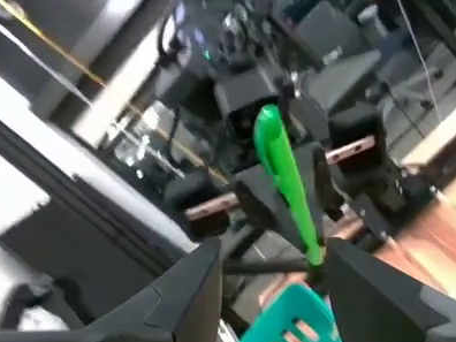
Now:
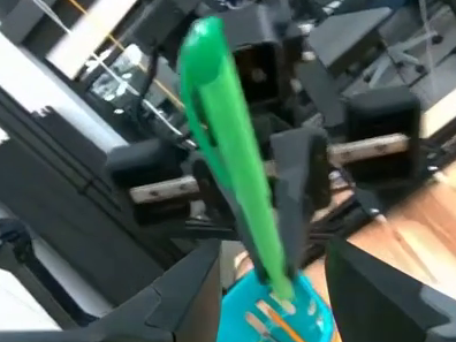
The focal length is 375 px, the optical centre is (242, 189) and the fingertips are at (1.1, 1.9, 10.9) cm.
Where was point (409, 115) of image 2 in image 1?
[374, 122]
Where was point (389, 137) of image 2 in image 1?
[363, 139]
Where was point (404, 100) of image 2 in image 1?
[370, 113]
